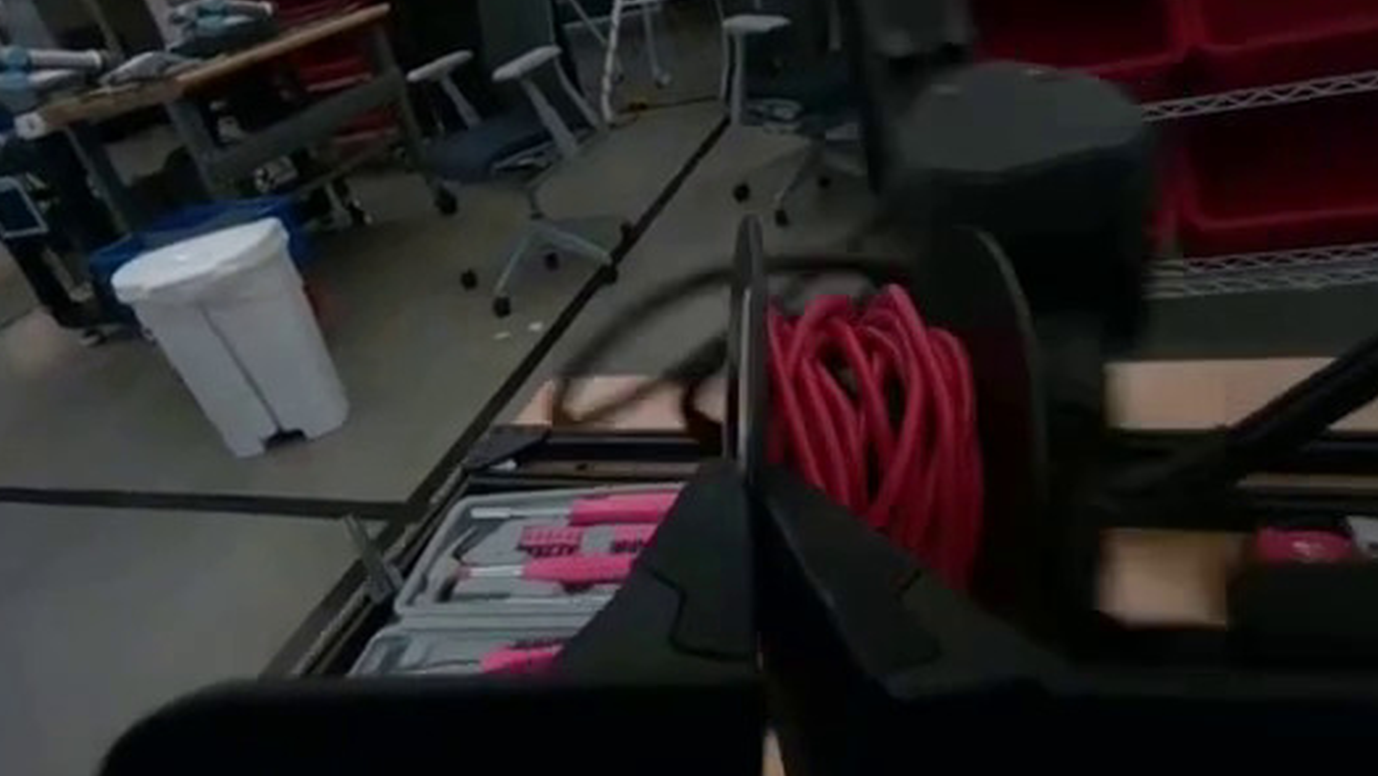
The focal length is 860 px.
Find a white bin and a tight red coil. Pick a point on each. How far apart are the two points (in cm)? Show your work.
White bin: pixel (214, 290), depth ≈ 226.3 cm
Tight red coil: pixel (874, 403), depth ≈ 13.2 cm
Difference in the image plane ≈ 129.7 cm
Depth difference = 226.3 − 13.2 = 213.1 cm
Straight-line distance = √(difference in the image plane² + depth difference²) = √(129.7² + 213.1²) = 249.5 cm
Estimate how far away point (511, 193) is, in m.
4.25
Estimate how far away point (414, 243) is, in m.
3.97
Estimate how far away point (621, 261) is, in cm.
319.0
